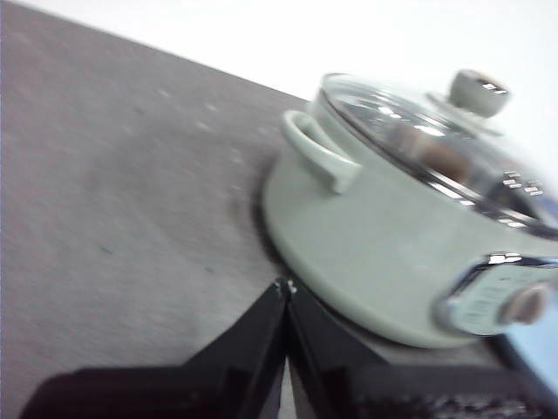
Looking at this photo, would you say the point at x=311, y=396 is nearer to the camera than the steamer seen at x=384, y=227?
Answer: Yes
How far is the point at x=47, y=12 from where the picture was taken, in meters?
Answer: Approximately 0.619 meters
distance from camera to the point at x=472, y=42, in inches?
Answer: Approximately 31.9 inches
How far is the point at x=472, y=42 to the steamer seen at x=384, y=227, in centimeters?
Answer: Approximately 72.7 centimeters
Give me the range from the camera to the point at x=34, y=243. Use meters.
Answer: Approximately 0.259 meters
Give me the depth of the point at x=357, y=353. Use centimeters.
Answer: Approximately 8.3 centimeters
